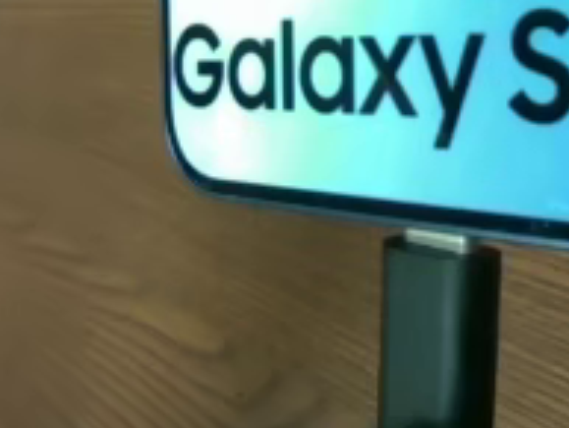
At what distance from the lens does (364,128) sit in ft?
0.280

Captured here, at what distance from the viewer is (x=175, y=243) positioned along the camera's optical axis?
0.435 meters

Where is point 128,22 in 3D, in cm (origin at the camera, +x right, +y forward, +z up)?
(-7.9, 51.5, 10.1)

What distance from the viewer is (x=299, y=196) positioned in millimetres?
91

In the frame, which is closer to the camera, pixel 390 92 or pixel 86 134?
pixel 390 92

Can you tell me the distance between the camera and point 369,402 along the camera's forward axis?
307 mm

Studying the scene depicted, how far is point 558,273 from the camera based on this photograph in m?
0.246

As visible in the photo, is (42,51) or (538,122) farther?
(42,51)

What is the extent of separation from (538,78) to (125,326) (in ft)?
1.348

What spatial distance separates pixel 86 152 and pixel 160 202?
9.9 centimetres

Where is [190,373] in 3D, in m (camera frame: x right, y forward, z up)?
(-0.036, 0.410, -0.064)

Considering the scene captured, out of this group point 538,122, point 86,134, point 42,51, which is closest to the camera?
point 538,122

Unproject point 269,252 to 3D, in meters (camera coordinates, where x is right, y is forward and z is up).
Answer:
(-0.004, 0.370, -0.014)

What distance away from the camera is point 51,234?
1.859 feet

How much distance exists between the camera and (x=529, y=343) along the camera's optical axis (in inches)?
9.95

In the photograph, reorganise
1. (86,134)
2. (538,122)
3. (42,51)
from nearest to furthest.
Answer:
(538,122), (86,134), (42,51)

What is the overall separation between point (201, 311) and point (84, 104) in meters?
0.189

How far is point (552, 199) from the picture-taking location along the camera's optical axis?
73 millimetres

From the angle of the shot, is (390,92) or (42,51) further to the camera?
(42,51)

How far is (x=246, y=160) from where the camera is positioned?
0.096 metres

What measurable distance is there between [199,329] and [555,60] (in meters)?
0.345

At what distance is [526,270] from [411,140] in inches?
7.27

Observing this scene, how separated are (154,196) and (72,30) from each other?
0.172 m
